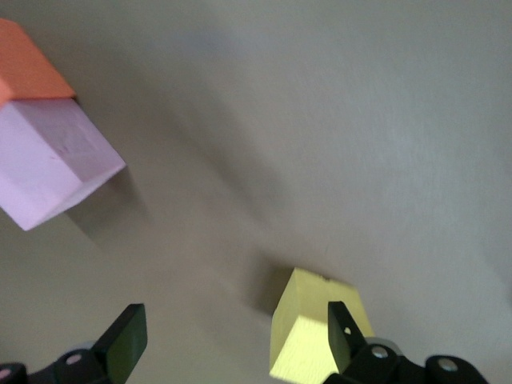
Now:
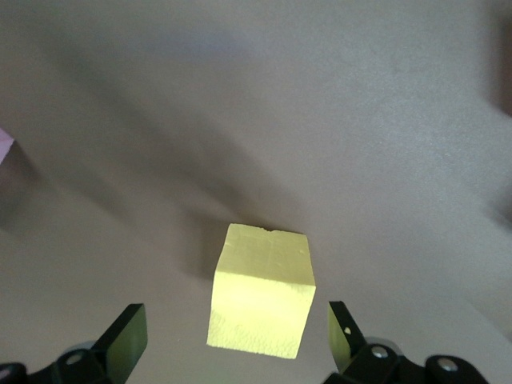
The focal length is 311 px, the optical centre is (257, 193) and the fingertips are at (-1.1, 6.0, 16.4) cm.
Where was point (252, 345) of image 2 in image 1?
[308, 379]
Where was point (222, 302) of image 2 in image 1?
[295, 341]
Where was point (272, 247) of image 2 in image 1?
[333, 296]
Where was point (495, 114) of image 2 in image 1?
out of view
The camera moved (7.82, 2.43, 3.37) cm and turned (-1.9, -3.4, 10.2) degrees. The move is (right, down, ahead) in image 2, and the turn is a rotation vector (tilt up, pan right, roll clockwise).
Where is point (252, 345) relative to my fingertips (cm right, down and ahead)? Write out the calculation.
Same point in image 1: (308, 379)
Lens distortion: small
With the camera's turn undone = (308, 379) rotated by (1.9, 3.4, -10.2) degrees = (357, 354)
Disparity in x = 357 - 252 = 105 px
Pixels from centre = 357 - 257 = 100 px
Depth = (focal length * move right - pixels from centre * move ahead) / disparity = (311 * 7.82 - 100 * 3.37) / 105 = (2432.02 - 337) / 105 = 2095.02 / 105 = 20.0 cm
Right of the camera = (x - centre x) * depth / focal length = (252 - 257) * 20.0 / 311 = -0.3 cm
Down from the camera = (y - centre y) * depth / focal length = (345 - 193) * 20.0 / 311 = 9.8 cm
From the fingertips = (right, down, depth) - fingertips = (-0.3, 9.8, 20.0) - (-1.1, 6.0, 16.4) = (0.8, 3.8, 3.6) cm
Between the fingers? no
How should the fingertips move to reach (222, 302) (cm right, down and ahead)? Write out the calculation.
Same point in image 1: (295, 341)
Lens distortion: small
With the camera's turn undone = (295, 341) rotated by (1.9, 3.4, -10.2) degrees = (338, 320)
Disparity in x = 338 - 222 = 116 px
Pixels from centre = 338 - 257 = 81 px
Depth = (focal length * move right - pixels from centre * move ahead) / disparity = (311 * 7.82 - 81 * 3.37) / 116 = (2432.02 - 272.97) / 116 = 2159.05 / 116 = 18.6 cm
Right of the camera = (x - centre x) * depth / focal length = (222 - 257) * 18.6 / 311 = -2.1 cm
Down from the camera = (y - centre y) * depth / focal length = (302 - 193) * 18.6 / 311 = 6.5 cm
From the fingertips = (right, down, depth) - fingertips = (-2.1, 6.5, 18.6) - (-1.1, 6.0, 16.4) = (-1.0, 0.5, 2.2) cm
Between the fingers? no
